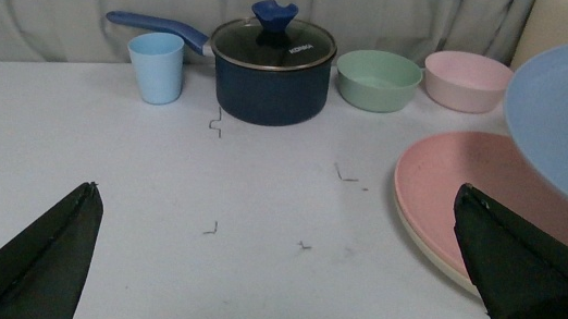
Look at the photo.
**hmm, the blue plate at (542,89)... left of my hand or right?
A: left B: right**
B

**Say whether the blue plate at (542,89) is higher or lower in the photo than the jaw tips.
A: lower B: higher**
B

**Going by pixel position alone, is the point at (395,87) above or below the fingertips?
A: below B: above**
B

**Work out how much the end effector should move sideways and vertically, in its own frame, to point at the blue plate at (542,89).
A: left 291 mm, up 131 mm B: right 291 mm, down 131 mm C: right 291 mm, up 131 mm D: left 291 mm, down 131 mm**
B

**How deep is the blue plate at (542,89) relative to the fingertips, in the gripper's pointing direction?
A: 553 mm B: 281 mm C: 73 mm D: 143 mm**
B

